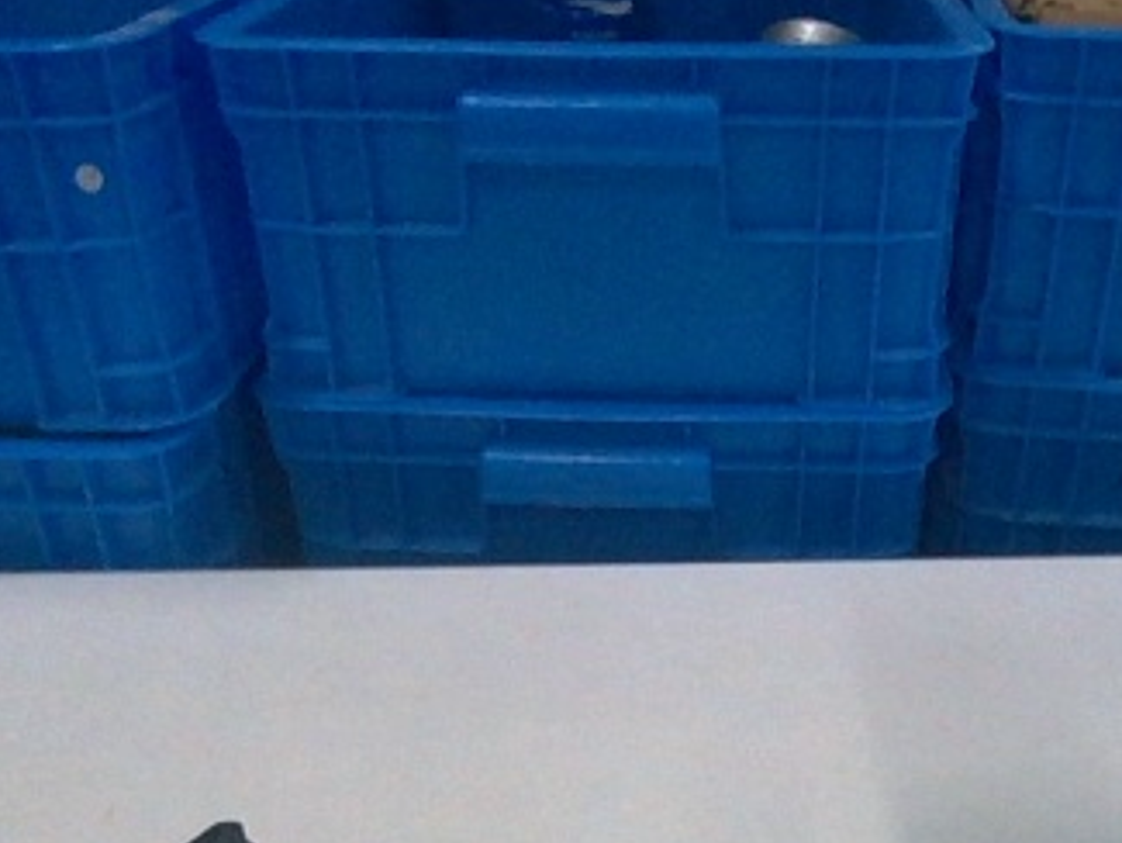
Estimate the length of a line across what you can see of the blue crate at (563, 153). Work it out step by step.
True size ≈ 28.9 cm
Edge pixels: (246, 153), (958, 153)
Size in pixels = 958 - 246 = 712 px
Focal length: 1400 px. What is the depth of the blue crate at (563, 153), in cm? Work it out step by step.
Depth = focal length * true size / size in pixels = 1400 * 28.9 / 712 = 56.8 cm
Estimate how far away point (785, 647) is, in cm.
55.4
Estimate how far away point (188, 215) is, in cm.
57.1
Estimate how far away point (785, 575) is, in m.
0.60
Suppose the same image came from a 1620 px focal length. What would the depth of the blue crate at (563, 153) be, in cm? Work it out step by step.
Depth = focal length * true size / size in pixels = 1620 * 28.9 / 712 = 65.8 cm
